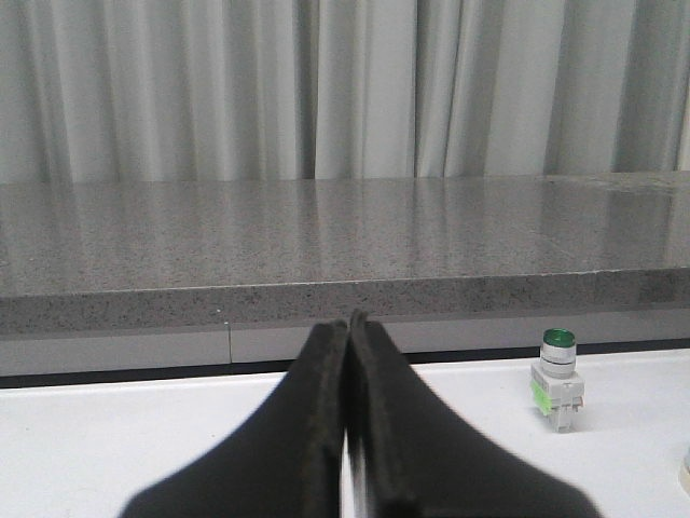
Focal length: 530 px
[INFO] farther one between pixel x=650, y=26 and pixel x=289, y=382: pixel x=650, y=26
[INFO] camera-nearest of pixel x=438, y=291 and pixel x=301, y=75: pixel x=438, y=291
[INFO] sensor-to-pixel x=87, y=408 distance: 485 mm
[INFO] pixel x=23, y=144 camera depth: 1095 mm
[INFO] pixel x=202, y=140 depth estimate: 1132 mm
